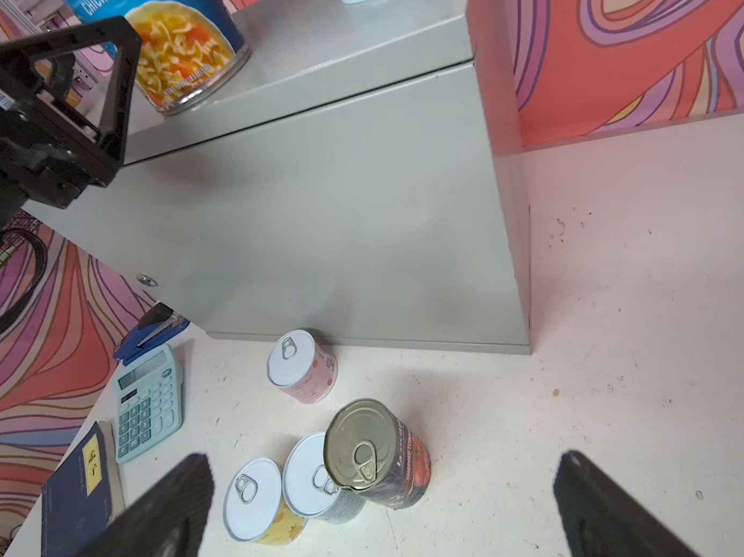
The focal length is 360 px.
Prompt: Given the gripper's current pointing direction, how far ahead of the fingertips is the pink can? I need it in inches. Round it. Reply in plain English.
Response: It's 12 in.

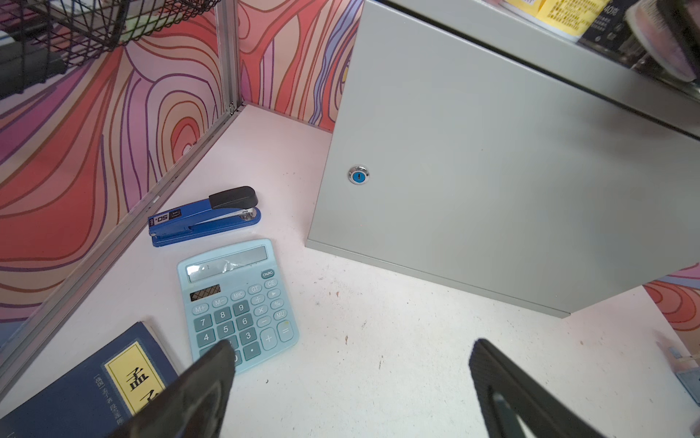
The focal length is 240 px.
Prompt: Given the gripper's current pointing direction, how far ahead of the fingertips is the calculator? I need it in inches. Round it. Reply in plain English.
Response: It's 7 in.

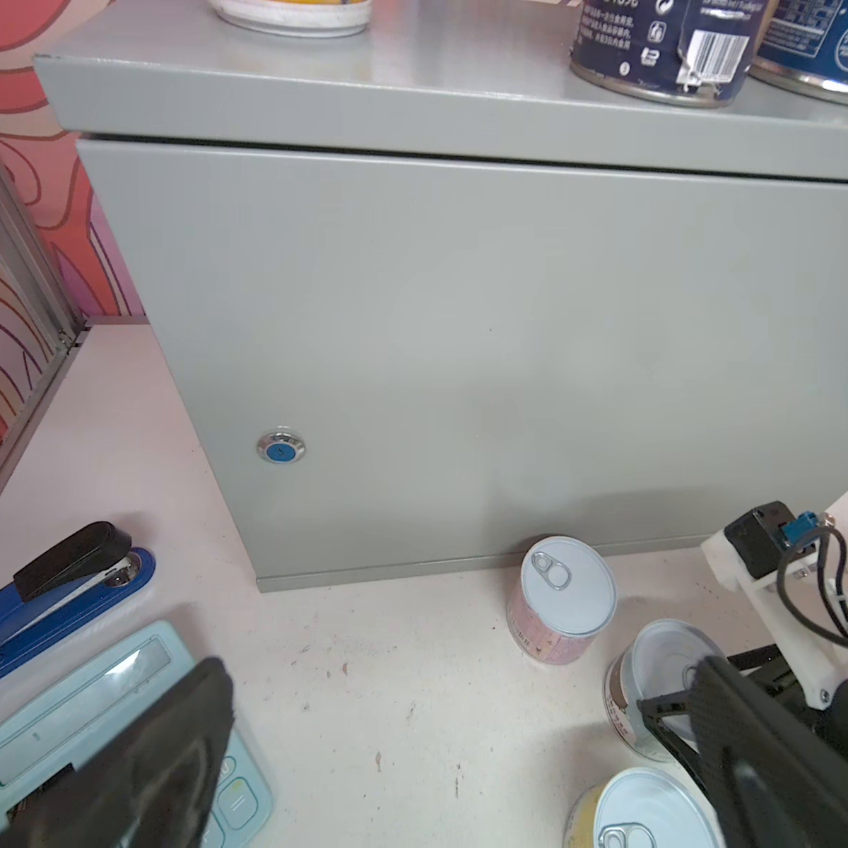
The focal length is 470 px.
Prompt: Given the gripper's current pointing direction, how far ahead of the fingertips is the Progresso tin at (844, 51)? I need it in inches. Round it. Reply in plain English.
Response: It's 8 in.

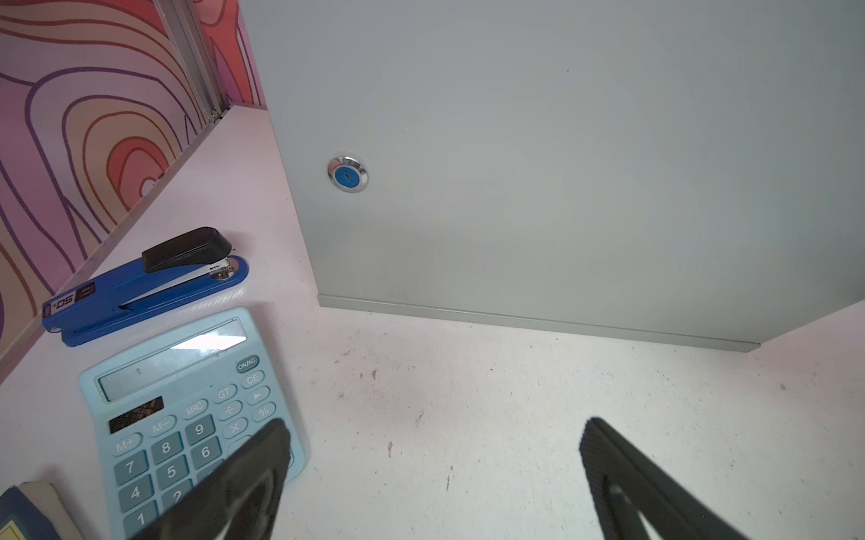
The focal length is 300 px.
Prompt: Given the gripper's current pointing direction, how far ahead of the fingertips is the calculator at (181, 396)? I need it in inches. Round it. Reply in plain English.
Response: It's 5 in.

